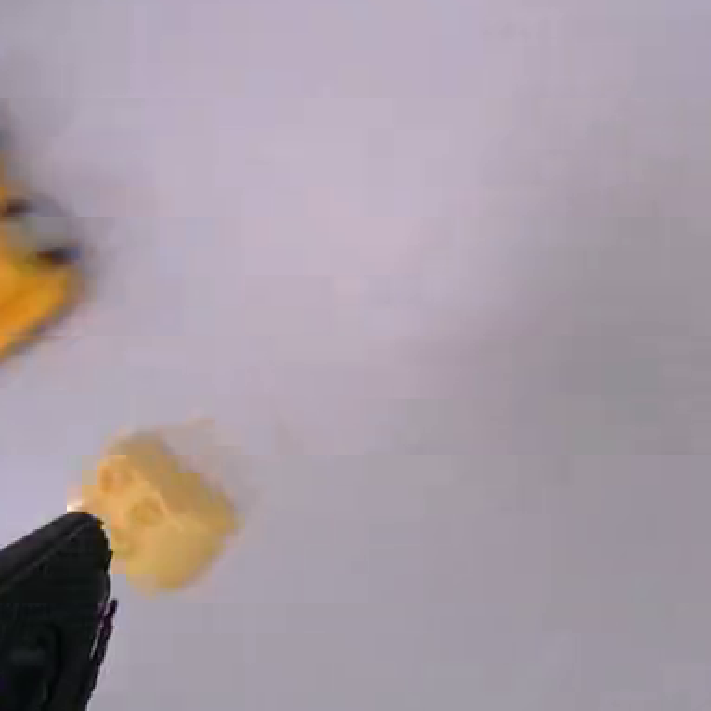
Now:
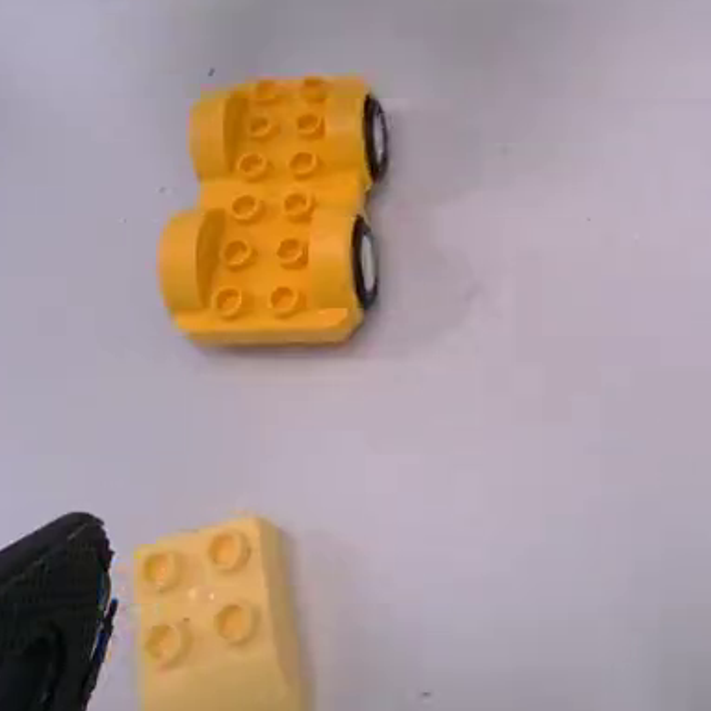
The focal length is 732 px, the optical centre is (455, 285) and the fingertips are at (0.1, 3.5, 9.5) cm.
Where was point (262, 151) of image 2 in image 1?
out of view
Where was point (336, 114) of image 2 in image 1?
out of view
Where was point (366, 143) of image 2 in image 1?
out of view
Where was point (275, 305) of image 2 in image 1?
[5, 312]
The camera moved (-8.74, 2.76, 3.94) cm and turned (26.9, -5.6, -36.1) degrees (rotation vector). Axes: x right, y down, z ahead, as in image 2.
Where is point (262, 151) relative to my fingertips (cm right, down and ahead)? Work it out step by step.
Match in image 1: out of view, so can't triangulate
Estimated depth ≈ 22.3 cm
Right of the camera = (x - centre x) × depth / focal length = (262 - 455) × 22.3 / 732 = -5.9 cm
Down from the camera = (y - centre y) × depth / focal length = (151 - 285) × 22.3 / 732 = -4.1 cm
Offset = (right, down, depth) - fingertips = (-5.9, -4.1, 22.3) - (0.1, 3.5, 9.5) = (-6.0, -7.6, 12.8) cm
Between the fingers? no
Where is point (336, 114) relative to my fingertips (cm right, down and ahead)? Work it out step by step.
Match in image 1: out of view, so can't triangulate
Estimated depth ≈ 22.1 cm
Right of the camera = (x - centre x) × depth / focal length = (336 - 455) × 22.1 / 732 = -3.6 cm
Down from the camera = (y - centre y) × depth / focal length = (114 - 285) × 22.1 / 732 = -5.2 cm
Offset = (right, down, depth) - fingertips = (-3.6, -5.2, 22.1) - (0.1, 3.5, 9.5) = (-3.7, -8.7, 12.6) cm
Between the fingers? no
